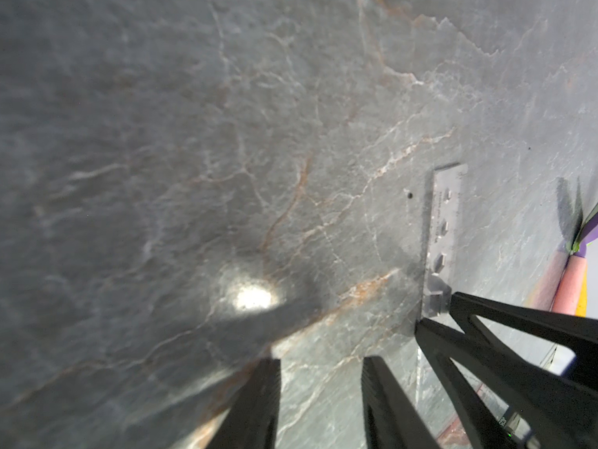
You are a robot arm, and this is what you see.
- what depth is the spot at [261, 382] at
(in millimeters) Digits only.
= 80
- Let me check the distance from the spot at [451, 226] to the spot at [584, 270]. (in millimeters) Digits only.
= 381
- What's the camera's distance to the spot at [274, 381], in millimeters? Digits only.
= 85
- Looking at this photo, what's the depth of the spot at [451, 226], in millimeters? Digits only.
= 145
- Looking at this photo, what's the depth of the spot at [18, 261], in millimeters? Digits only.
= 55
